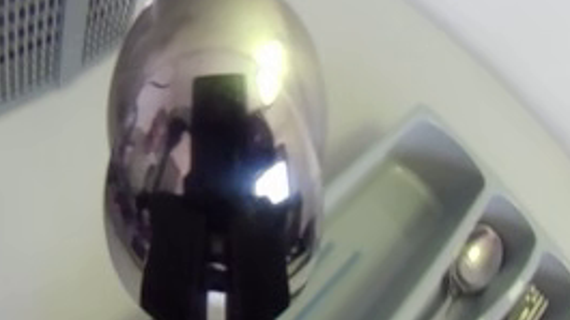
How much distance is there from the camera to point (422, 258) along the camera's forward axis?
33.8 cm

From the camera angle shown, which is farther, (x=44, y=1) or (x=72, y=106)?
(x=72, y=106)

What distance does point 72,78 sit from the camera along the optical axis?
337 millimetres

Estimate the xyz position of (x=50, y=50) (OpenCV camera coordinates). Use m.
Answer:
(-0.156, -0.076, 0.297)

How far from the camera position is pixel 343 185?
1.010ft

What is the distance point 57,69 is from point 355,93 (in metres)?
0.273

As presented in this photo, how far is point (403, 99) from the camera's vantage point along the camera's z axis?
49.3cm

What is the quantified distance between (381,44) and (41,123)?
381mm

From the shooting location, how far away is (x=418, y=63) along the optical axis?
1.815 ft

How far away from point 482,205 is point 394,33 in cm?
29.1

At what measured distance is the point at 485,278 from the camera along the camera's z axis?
1.191ft

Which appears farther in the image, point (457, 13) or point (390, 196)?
point (457, 13)

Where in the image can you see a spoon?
(211, 110)

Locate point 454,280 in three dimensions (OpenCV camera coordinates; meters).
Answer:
(0.134, 0.091, 0.357)

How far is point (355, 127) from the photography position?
1.424 feet

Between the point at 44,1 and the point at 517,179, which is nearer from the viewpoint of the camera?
the point at 44,1

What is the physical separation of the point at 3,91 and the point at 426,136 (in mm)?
322

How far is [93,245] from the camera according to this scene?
0.275 metres
